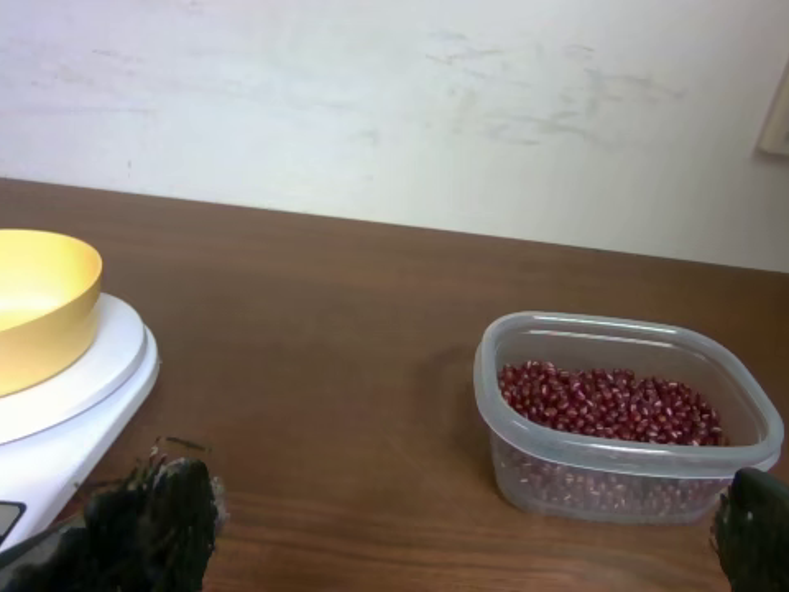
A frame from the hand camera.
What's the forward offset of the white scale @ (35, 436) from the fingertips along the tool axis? Approximately 139 mm.
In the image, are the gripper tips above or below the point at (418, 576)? Above.
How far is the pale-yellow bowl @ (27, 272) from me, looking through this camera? Approximately 323 mm.
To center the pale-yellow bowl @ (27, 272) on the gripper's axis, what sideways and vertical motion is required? Left 274 mm, down 50 mm.
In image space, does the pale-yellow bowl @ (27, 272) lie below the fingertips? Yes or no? No.
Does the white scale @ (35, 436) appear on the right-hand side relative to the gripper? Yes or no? No.
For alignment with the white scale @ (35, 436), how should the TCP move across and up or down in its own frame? Left 222 mm, down 105 mm.
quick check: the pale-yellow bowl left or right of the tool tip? Left.
